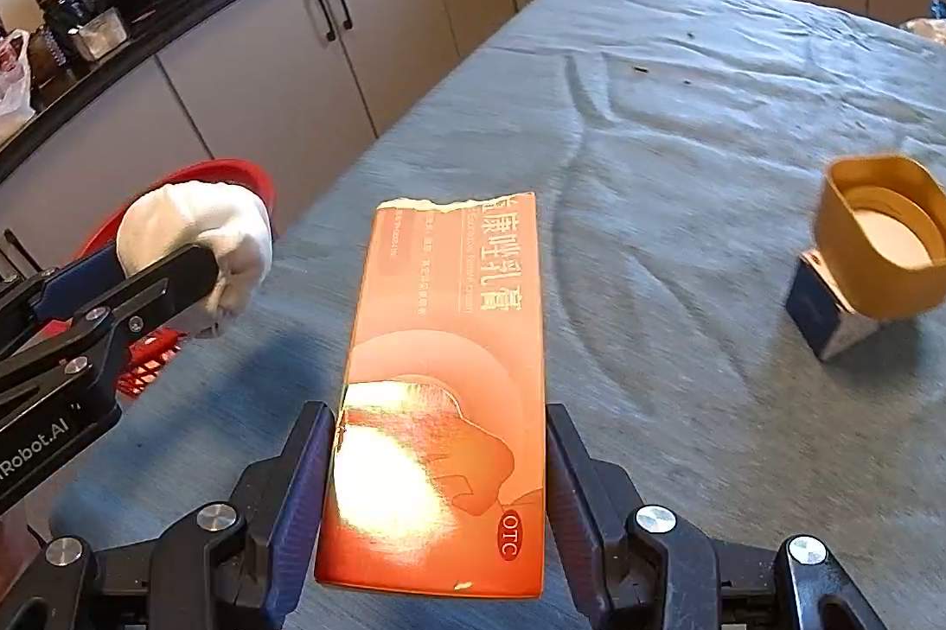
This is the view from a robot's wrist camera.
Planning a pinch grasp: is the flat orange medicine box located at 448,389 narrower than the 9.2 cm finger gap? yes
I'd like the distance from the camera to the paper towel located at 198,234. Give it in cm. About 17.0 cm.
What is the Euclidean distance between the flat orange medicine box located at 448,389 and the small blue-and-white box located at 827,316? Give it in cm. 16.7 cm or so.
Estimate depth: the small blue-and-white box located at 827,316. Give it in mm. Looks like 170 mm.
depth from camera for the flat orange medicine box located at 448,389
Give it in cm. Roughly 11.4 cm from the viewpoint.
